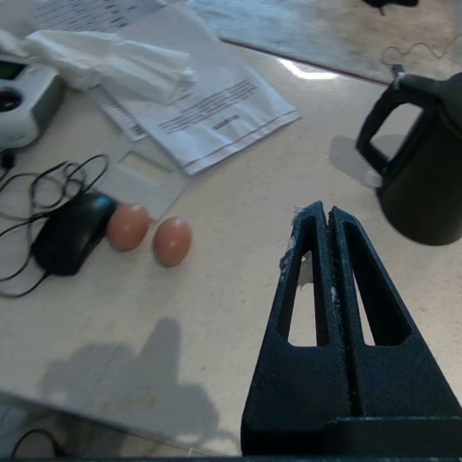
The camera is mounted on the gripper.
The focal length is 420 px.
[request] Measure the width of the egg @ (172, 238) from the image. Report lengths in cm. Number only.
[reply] 4.3
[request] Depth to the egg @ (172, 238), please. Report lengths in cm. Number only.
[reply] 48.0
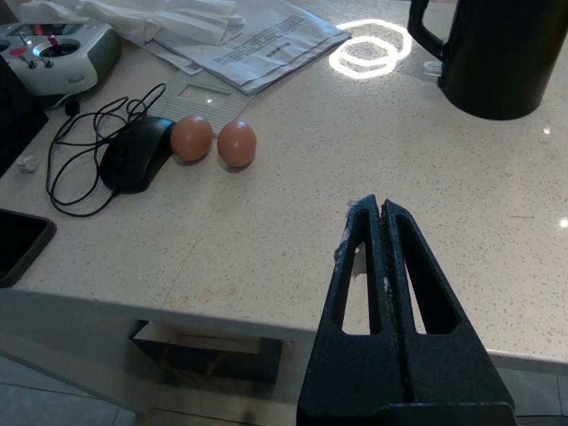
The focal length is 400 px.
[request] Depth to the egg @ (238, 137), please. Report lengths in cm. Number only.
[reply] 45.5
